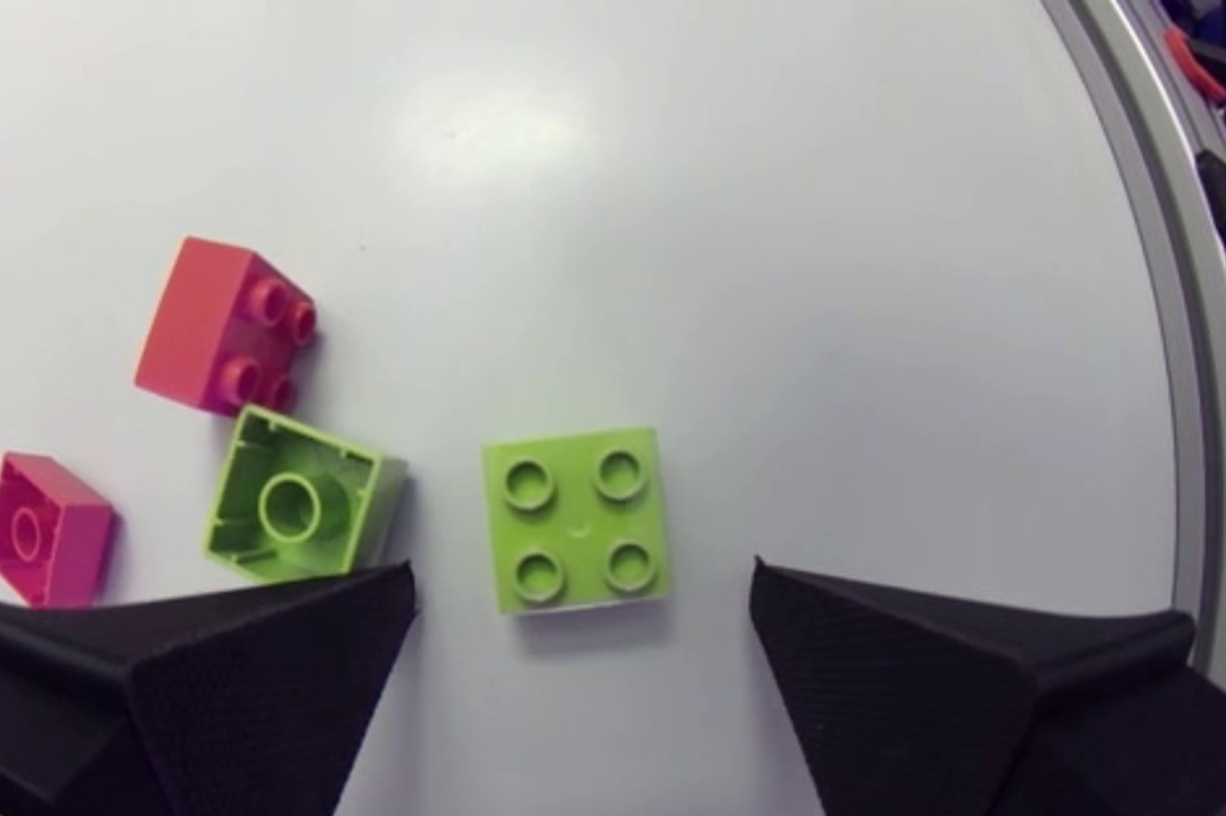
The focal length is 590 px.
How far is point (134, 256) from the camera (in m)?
0.125
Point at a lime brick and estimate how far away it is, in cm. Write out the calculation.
Pixel: (577, 522)
Edge pixels: (490, 530), (663, 511)
Apparent size = sqrt((663 - 490)^2 + (530 - 511)^2) = 174 px
True size ≈ 3.1 cm
Distance from the camera = focal length * true size / apparent size = 590 * 3.1 / 174 = 10.5 cm
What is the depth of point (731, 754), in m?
0.118
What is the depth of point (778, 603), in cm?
9.6
